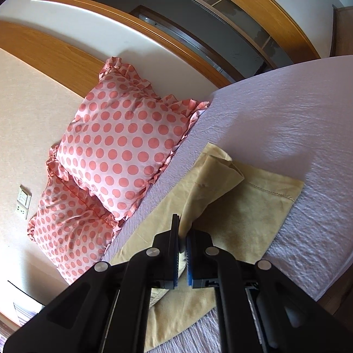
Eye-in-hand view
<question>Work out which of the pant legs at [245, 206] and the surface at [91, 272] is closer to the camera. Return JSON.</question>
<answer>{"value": "surface at [91, 272]"}</answer>
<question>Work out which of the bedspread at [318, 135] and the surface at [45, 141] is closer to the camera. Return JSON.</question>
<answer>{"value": "bedspread at [318, 135]"}</answer>
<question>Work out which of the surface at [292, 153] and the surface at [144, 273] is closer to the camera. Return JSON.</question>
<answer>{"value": "surface at [144, 273]"}</answer>
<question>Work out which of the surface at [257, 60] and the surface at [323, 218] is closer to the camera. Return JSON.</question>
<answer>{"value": "surface at [323, 218]"}</answer>
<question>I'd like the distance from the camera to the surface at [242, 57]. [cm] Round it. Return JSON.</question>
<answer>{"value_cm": 181}</answer>
